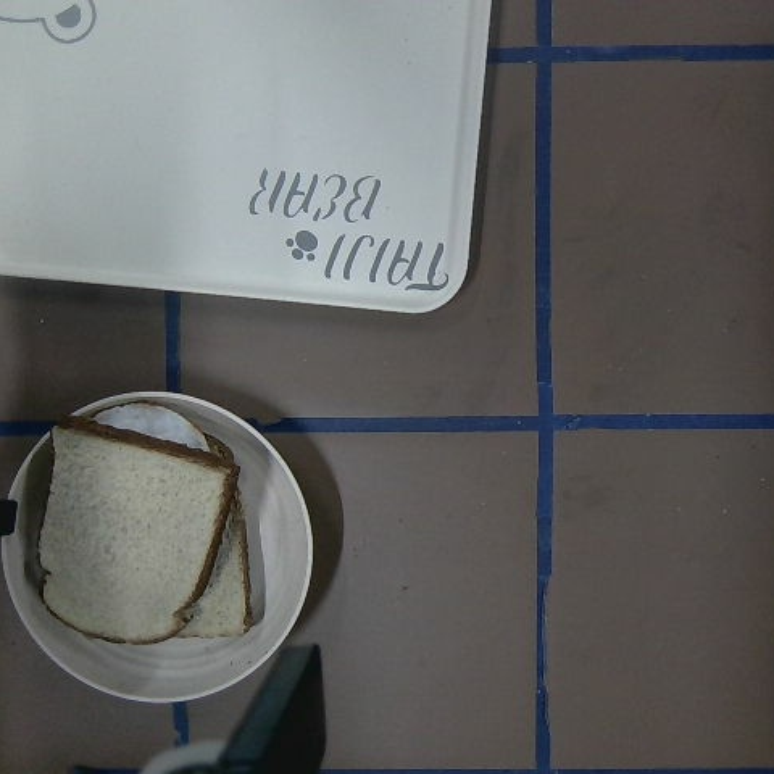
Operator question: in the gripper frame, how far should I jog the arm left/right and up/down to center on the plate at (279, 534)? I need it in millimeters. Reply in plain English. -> The in-plane displacement from the gripper axis to the plate at (279, 534) amounts to 150 millimeters to the left and 75 millimeters down.
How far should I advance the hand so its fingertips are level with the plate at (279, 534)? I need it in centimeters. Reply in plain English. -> In the pointing direction, the distance still to close between the jaws and the plate at (279, 534) is 32 centimeters.
